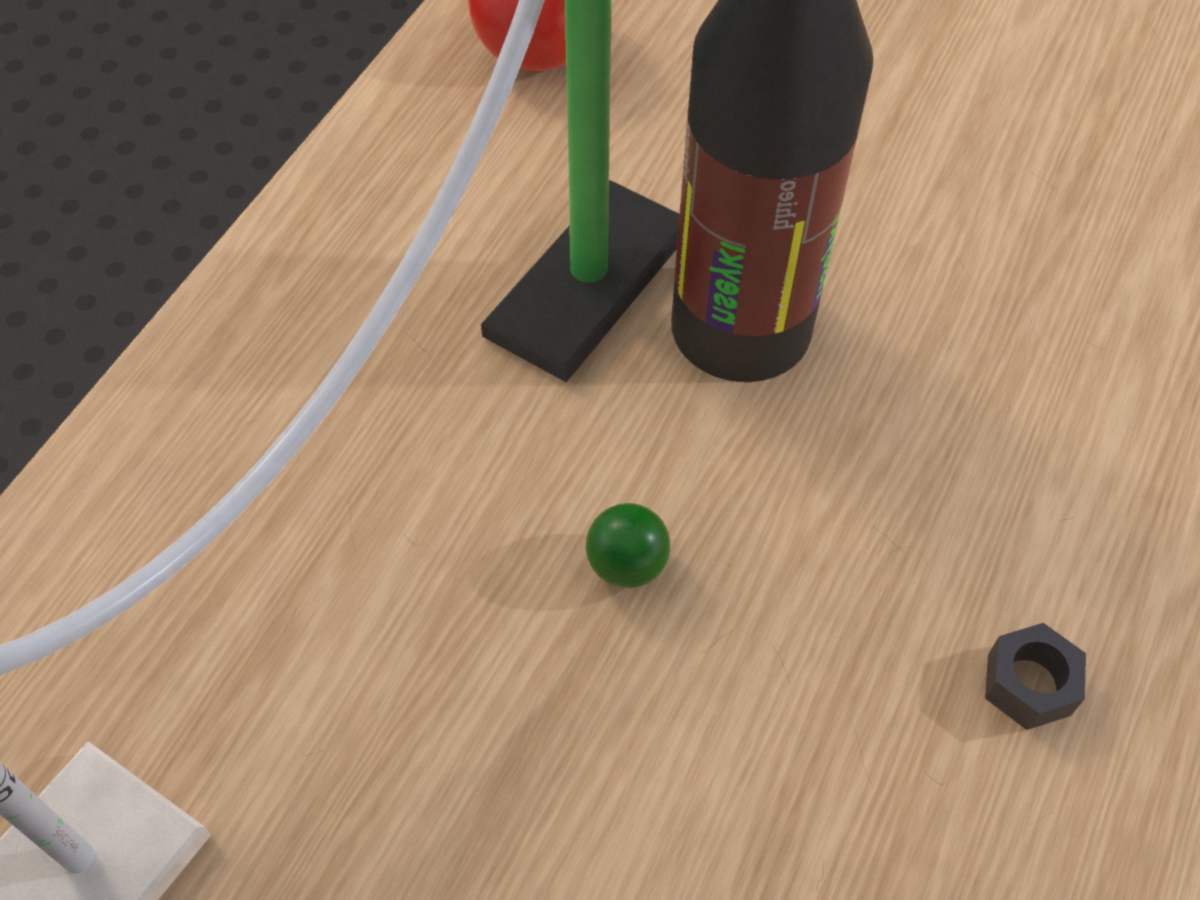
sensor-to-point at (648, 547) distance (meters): 0.610
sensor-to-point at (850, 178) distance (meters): 0.781
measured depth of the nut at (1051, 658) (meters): 0.608
